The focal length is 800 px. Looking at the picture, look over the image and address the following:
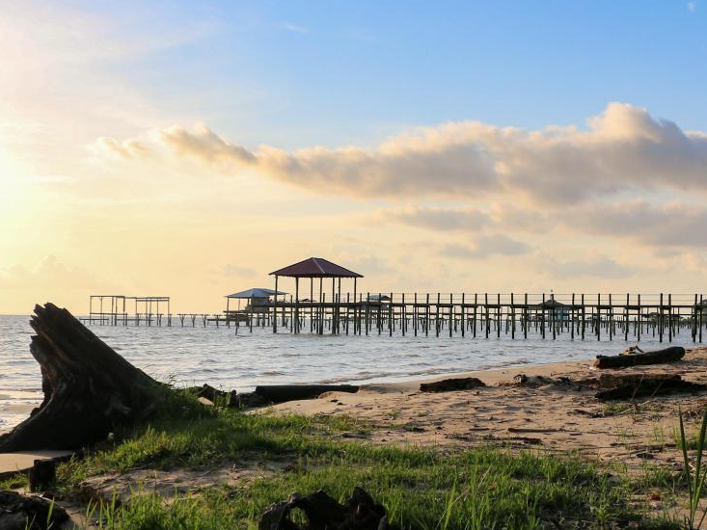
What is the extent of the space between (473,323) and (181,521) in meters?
55.2

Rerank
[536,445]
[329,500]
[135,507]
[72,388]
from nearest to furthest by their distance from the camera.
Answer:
1. [329,500]
2. [135,507]
3. [536,445]
4. [72,388]

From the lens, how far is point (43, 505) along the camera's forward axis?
222 inches

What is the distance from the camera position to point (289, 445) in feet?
23.8

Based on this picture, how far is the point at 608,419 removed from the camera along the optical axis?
356 inches

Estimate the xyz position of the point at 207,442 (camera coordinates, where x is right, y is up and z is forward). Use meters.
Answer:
(-1.30, -1.59, 7.28)

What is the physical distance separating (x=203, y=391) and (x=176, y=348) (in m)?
26.8

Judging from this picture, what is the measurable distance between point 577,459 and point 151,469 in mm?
3480

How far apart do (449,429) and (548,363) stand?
17.1m

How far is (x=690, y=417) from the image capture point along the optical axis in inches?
331

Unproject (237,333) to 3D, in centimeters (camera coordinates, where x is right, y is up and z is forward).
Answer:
(-925, -554, 6478)

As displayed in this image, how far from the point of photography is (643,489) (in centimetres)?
533

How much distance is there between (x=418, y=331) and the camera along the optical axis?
230 ft

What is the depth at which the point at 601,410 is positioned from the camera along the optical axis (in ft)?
32.1

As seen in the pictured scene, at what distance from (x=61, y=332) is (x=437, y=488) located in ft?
19.1

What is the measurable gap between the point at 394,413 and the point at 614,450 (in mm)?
3530

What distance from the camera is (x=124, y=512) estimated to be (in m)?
4.19

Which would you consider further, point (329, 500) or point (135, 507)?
point (135, 507)

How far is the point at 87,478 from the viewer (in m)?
6.84

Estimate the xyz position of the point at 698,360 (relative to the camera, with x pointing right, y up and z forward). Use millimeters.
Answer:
(7968, -2224, 18085)

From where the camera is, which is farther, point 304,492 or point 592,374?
point 592,374

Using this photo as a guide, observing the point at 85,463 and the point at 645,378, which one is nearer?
the point at 85,463

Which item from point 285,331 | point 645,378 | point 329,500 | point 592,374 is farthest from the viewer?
point 285,331
